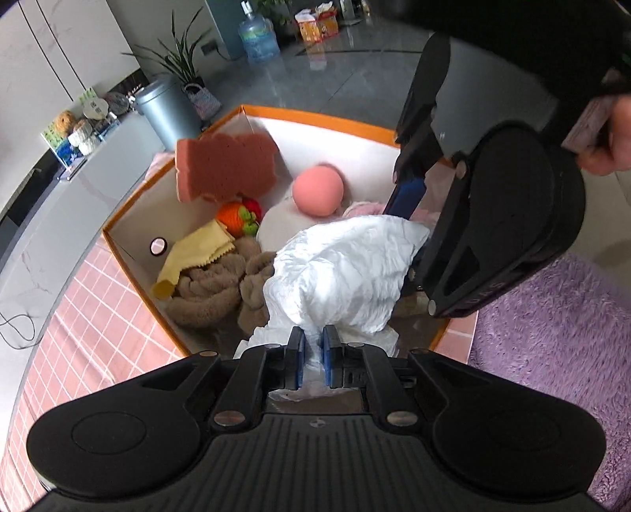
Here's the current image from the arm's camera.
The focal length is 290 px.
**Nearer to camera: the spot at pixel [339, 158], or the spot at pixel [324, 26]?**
spot at pixel [339, 158]

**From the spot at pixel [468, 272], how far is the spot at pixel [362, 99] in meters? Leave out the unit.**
1.397

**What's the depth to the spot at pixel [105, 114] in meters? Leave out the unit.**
1.121

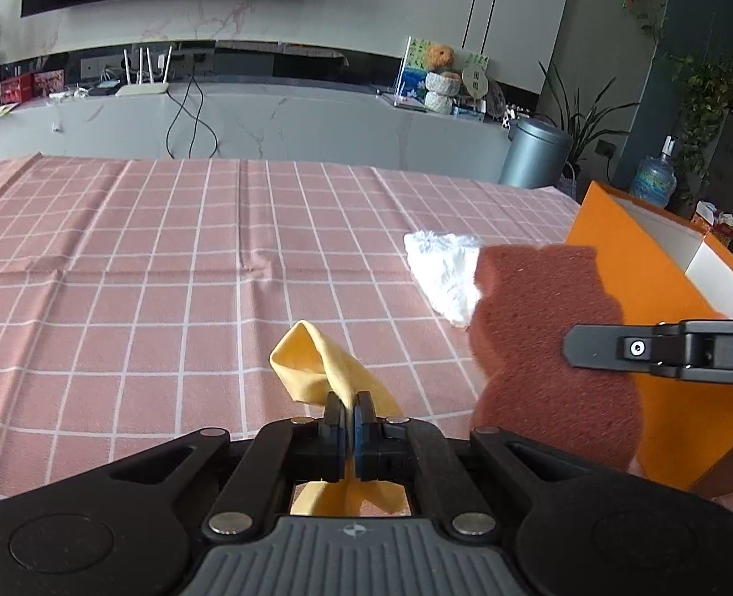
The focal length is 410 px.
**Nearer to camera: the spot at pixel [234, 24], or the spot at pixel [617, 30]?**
spot at pixel [234, 24]

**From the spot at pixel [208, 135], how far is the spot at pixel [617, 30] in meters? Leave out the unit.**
2.124

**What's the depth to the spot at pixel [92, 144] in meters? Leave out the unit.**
1.229

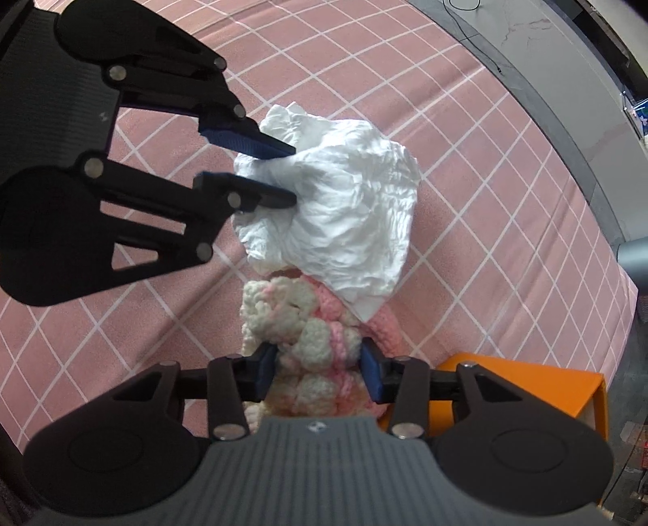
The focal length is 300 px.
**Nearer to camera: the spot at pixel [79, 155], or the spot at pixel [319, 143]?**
spot at pixel [79, 155]

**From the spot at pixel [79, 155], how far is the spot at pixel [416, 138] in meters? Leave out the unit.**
0.204

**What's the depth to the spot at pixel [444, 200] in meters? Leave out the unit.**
0.196

